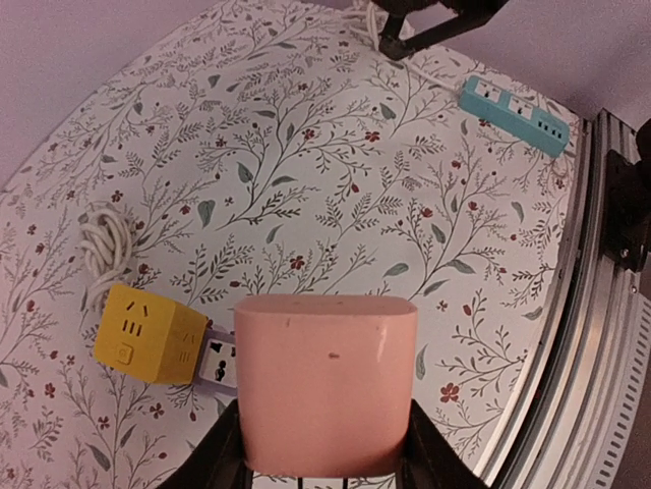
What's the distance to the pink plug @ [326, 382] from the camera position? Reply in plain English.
Somewhere near 6.9 cm.
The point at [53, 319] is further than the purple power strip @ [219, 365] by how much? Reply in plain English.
Approximately 4.1 cm.
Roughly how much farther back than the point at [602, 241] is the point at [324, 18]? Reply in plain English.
That's about 19.9 cm.
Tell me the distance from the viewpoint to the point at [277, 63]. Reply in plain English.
46.5 cm or so.
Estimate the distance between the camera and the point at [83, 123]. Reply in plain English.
That's 42.7 cm.
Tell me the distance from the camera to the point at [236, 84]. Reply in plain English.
Estimated at 44.5 cm.
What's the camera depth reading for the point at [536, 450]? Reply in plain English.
It's 24.0 cm away.
